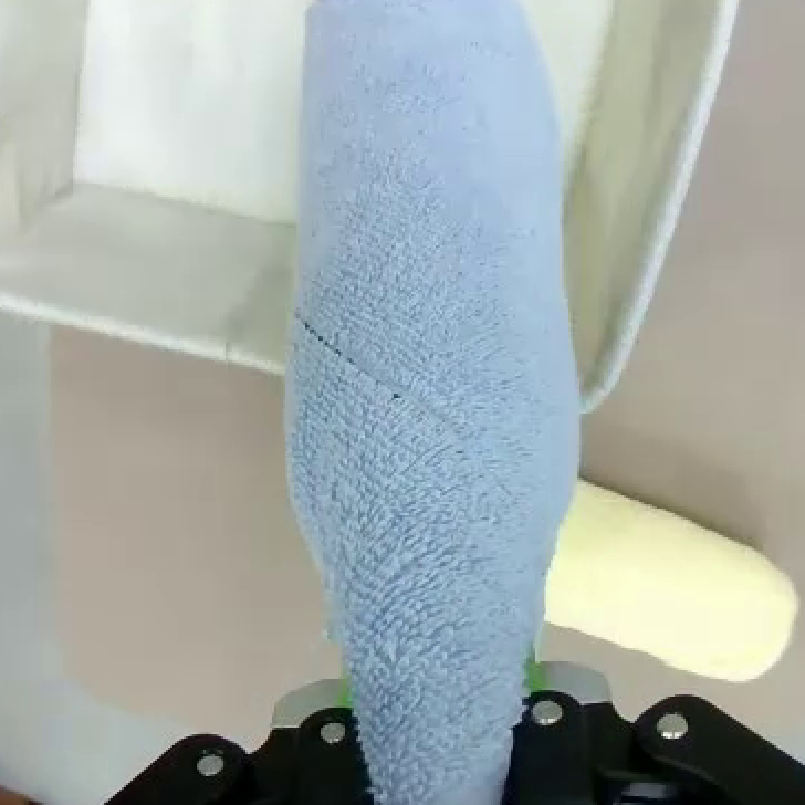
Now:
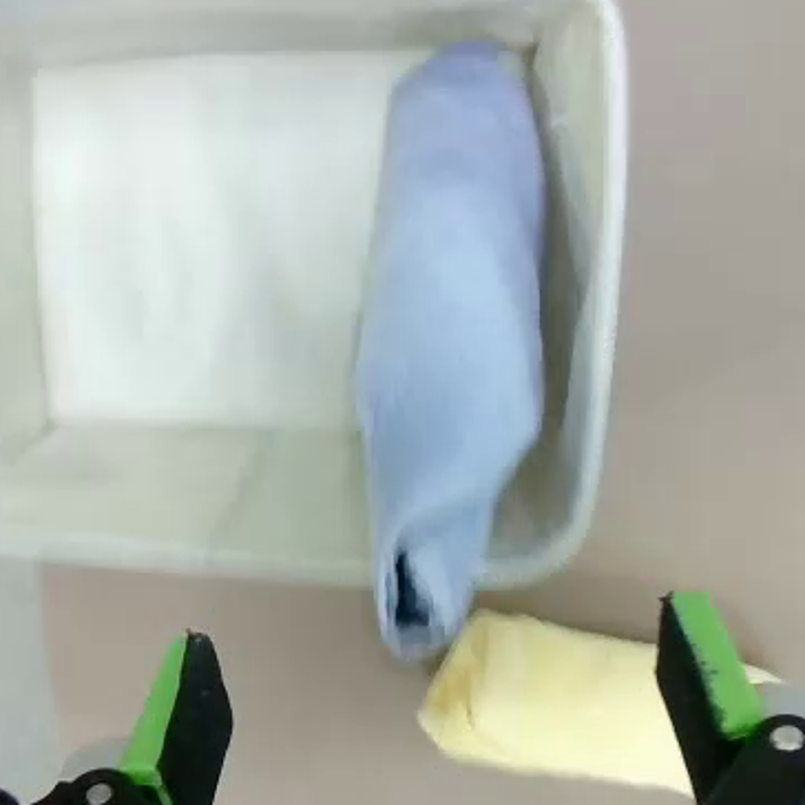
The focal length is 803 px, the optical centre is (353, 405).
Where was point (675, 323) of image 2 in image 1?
[734, 195]
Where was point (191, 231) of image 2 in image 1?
[255, 21]
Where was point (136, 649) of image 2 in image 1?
[139, 443]
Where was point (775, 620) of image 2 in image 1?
[773, 506]
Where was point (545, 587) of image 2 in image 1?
hidden
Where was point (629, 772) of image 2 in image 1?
[613, 631]
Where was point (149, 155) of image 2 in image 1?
out of view
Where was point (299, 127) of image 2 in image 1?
out of view
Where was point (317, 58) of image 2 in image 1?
out of view
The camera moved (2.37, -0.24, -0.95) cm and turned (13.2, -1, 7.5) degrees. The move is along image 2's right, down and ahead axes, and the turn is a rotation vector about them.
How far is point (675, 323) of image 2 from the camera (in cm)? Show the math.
Match in image 1: (734, 195)
Lens distortion: too large to triangulate
Depth by eye: about 39.2 cm
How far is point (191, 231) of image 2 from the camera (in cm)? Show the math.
Match in image 1: (255, 21)
Lens distortion: too large to triangulate
Depth by eye: about 39.8 cm
